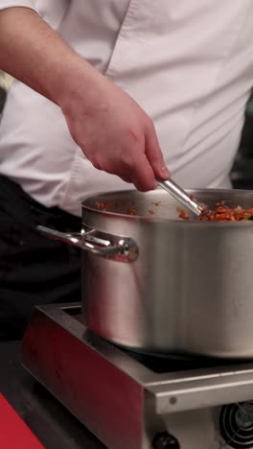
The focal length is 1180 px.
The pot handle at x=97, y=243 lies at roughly 4.0 feet from the camera.
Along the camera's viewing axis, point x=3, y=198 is 5.5 feet out.
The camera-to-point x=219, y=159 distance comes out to 5.5 feet.
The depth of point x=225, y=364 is 4.0 feet.
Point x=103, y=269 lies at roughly 4.0 feet from the camera.
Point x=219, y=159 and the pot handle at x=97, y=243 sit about 1.7 feet from each other.
